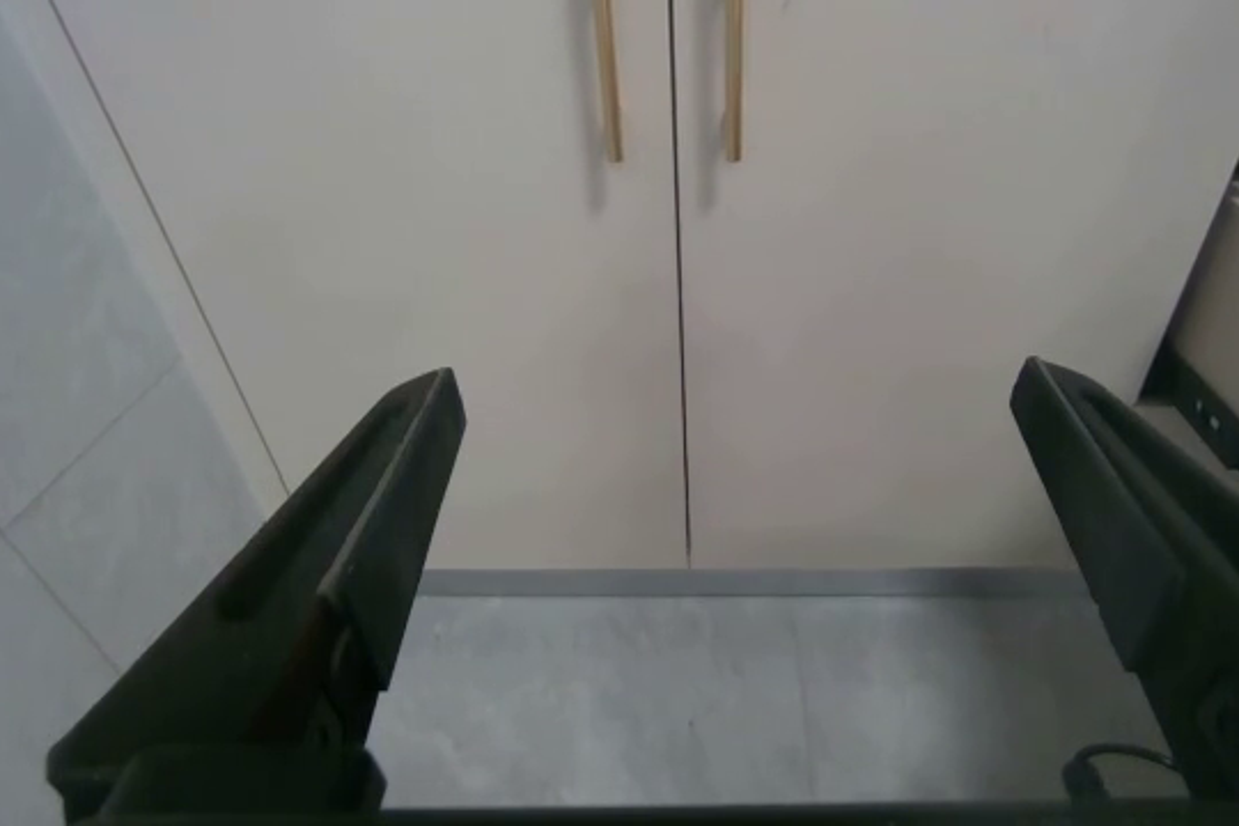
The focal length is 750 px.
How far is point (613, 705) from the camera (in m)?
0.79
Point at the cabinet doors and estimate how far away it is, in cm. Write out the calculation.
Position in the image: (870, 276)
Endpoints: (684, 284), (1182, 284)
Apparent size = 1182 − 684 = 498 px
Actual size ≈ 39.2 cm
Depth = focal length × actual size ÷ apparent size = 750 × 39.2 ÷ 498 = 59.0 cm
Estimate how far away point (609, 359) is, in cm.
64.0
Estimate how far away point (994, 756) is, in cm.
74.1
